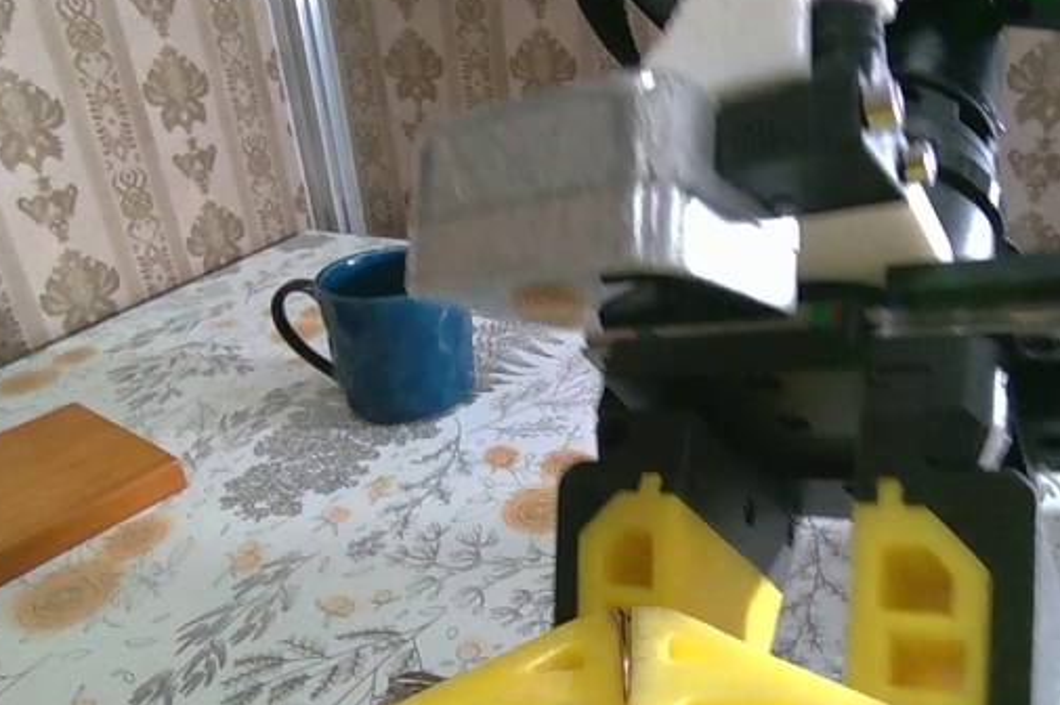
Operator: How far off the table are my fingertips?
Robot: 18.3 centimetres
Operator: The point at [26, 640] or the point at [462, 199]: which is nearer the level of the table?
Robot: the point at [26, 640]
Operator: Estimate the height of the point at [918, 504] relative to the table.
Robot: 18.1 centimetres
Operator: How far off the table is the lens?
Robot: 25.5 centimetres
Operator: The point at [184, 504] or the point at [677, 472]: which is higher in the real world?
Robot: the point at [677, 472]
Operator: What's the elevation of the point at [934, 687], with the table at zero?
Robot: 16.1 centimetres
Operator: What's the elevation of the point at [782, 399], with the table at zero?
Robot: 18.4 centimetres
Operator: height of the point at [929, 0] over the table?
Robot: 24.3 centimetres
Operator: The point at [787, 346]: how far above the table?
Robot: 19.5 centimetres
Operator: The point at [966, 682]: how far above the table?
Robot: 16.4 centimetres
